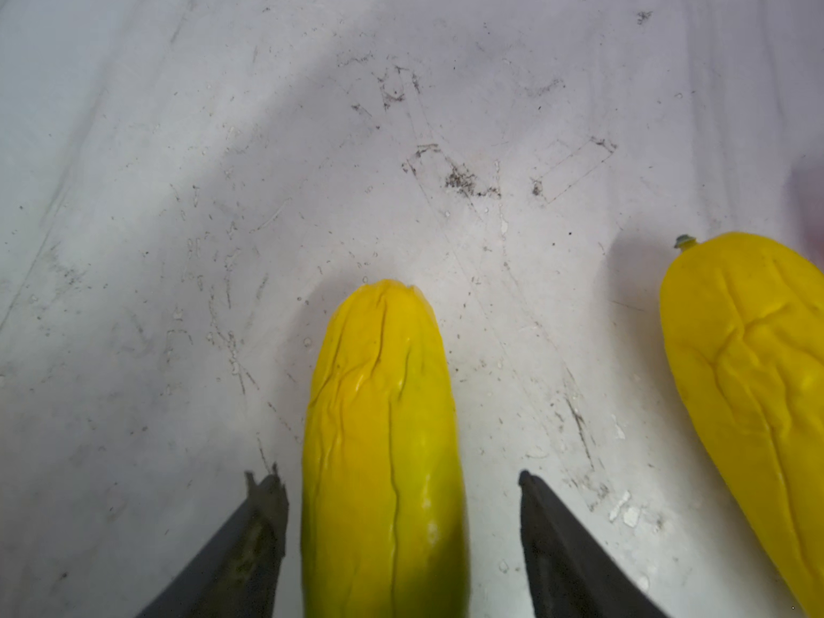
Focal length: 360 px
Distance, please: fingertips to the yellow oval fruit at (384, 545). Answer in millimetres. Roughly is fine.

13 mm.

